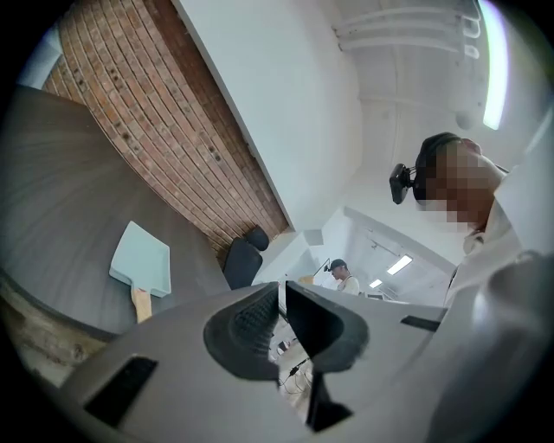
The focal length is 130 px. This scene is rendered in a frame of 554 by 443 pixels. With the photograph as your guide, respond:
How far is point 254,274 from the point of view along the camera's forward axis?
1.31 meters

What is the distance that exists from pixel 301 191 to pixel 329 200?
0.65 metres

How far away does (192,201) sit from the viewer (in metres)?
0.79

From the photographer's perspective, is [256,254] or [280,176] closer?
[280,176]

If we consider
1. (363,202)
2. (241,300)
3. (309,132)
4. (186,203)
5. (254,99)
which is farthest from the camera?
(363,202)

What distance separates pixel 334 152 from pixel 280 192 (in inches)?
33.71

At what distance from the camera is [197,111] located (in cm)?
55.3

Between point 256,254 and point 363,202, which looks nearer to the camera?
point 256,254

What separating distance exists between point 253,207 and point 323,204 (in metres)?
0.96

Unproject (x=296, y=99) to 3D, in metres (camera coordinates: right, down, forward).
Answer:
(0.130, -0.891, 0.749)

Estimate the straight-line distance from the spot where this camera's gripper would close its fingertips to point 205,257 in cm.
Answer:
72.1

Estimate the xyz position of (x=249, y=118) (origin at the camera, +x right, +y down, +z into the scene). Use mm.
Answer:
(-171, -609, 651)

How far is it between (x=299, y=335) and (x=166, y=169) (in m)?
0.94

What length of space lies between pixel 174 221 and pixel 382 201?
2189 millimetres

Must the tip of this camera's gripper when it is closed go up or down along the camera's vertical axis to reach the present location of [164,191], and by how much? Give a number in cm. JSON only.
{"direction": "up", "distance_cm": 23.2}

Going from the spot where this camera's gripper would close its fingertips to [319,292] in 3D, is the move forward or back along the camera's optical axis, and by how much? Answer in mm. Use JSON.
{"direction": "back", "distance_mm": 26}

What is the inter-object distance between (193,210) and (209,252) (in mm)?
314

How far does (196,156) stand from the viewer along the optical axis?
0.69 meters

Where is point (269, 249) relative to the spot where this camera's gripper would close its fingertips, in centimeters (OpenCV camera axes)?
(-11.3, 28.5, 139.1)

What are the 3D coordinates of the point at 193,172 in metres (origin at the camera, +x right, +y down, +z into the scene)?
(-0.538, -0.305, 0.717)

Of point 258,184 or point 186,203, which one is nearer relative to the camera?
point 186,203

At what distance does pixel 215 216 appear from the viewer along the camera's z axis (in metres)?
0.95

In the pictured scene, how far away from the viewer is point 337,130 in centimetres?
118.8

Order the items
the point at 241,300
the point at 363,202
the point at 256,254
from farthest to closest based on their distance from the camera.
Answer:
the point at 363,202, the point at 256,254, the point at 241,300

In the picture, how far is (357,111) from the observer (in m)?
1.28

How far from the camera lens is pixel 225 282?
644 millimetres

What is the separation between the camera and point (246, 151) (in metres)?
0.87
